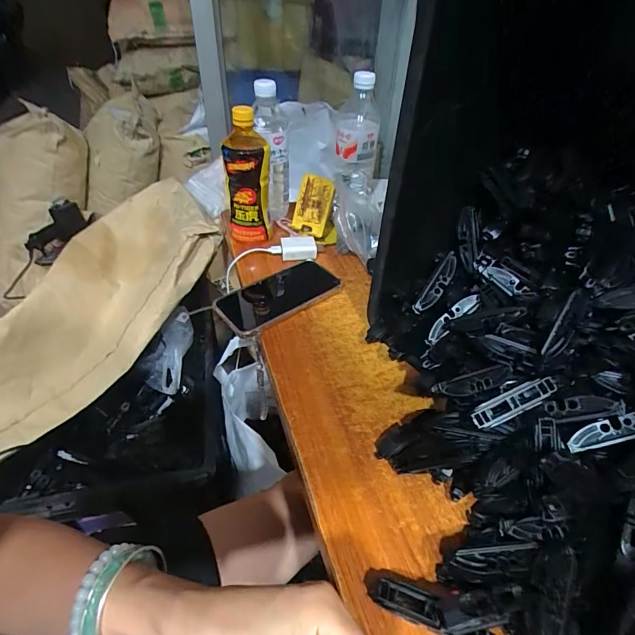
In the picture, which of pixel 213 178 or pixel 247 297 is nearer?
pixel 247 297

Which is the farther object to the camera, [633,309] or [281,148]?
[281,148]

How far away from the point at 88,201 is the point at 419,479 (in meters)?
1.43

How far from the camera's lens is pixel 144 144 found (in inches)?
47.15

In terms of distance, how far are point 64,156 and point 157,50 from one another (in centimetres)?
74.9

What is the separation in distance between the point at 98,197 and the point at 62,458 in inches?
37.63

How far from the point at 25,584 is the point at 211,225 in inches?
23.34

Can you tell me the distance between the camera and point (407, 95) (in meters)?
0.32

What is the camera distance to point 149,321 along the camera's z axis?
707mm

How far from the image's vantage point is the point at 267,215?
1.990ft

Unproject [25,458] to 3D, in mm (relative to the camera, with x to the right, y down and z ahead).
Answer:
(-531, 257, 698)

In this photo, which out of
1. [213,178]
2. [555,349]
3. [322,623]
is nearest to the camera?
[322,623]

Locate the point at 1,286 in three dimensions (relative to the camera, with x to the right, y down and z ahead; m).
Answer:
(-1.046, -0.103, 1.271)

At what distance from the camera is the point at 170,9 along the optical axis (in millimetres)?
1462

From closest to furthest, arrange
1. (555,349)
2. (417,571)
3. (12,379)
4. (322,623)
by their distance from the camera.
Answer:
(322,623), (417,571), (555,349), (12,379)

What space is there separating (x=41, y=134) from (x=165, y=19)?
2.248ft

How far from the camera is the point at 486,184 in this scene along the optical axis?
413mm

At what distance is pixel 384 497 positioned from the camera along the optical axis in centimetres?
33.3

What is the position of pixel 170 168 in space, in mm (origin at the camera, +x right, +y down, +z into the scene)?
(-522, -528, 1359)

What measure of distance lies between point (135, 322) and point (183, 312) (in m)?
0.19

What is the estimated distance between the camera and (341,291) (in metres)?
0.54

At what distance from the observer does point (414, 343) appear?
42.8 cm

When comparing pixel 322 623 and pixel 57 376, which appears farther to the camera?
pixel 57 376
